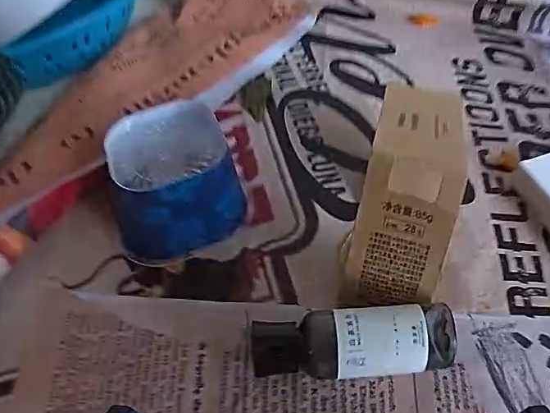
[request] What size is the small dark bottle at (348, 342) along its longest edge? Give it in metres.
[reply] 0.081
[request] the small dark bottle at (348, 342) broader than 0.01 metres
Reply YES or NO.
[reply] YES.
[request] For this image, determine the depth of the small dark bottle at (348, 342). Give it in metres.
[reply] 0.189
